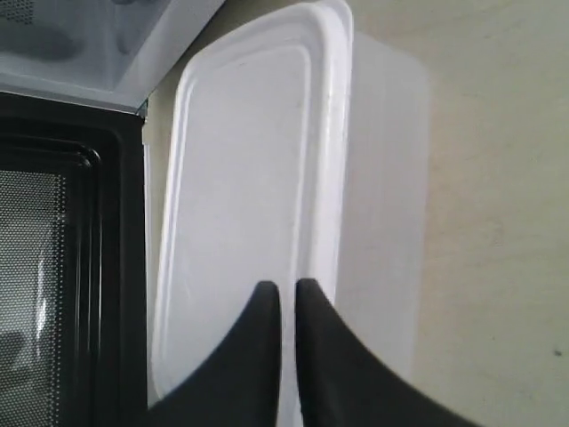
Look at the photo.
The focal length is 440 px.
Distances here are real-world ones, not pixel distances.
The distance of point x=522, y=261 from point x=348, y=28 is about 4.0 in.
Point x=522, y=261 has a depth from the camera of 6.1 in.
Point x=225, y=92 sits 8.2 in from the camera.
